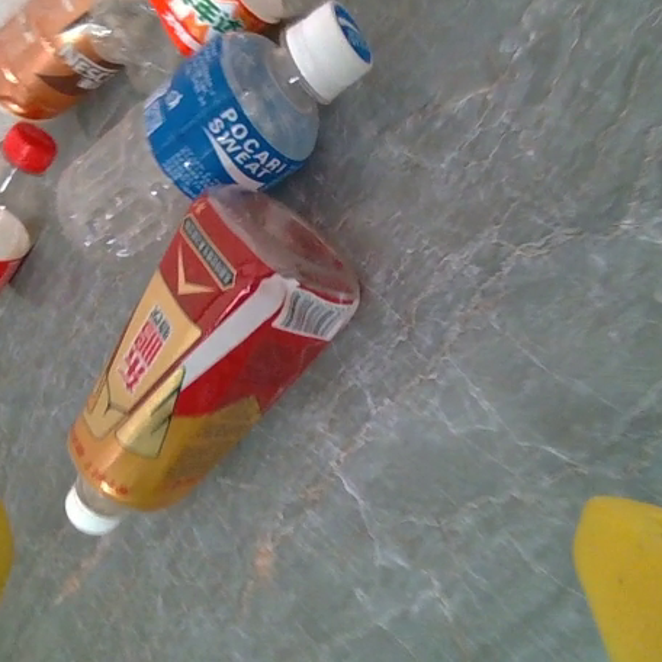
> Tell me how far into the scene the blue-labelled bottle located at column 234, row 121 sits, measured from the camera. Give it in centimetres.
21.6
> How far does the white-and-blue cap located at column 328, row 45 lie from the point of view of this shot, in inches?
8.1
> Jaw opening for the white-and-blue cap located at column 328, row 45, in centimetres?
2.8
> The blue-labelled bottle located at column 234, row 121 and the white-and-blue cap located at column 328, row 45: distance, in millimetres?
44
